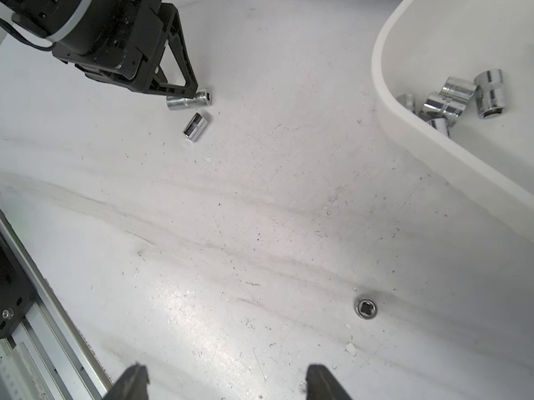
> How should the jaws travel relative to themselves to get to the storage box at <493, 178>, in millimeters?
Right: 145 mm, then up: 35 mm, then forward: 89 mm
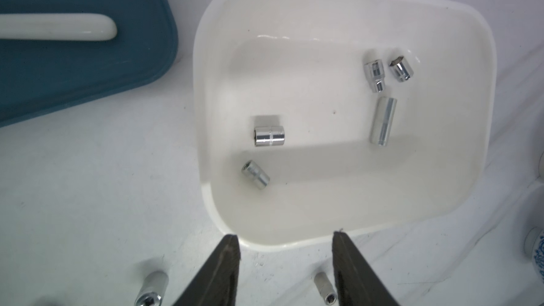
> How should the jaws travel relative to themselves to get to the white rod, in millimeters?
Left: 146 mm, then up: 78 mm, then forward: 78 mm
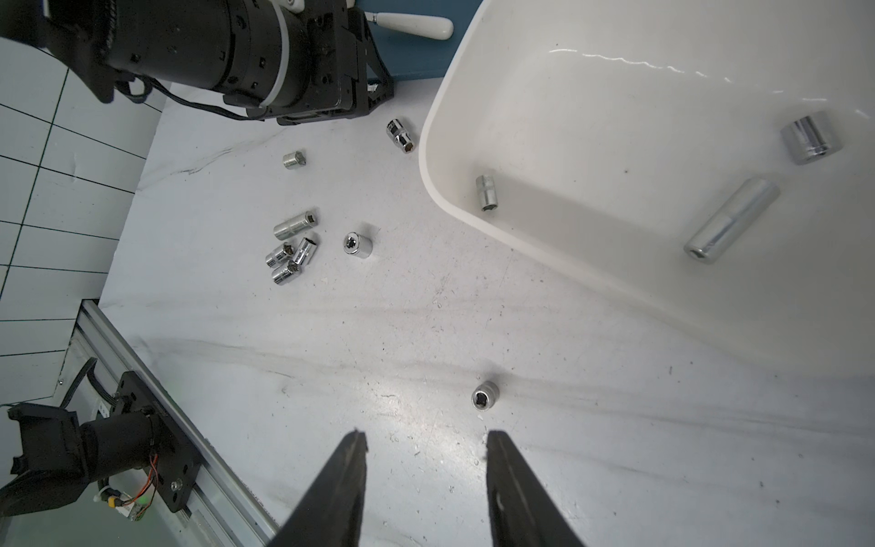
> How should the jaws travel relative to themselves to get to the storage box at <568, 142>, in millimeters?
Right: 104 mm, then up: 67 mm, then forward: 185 mm
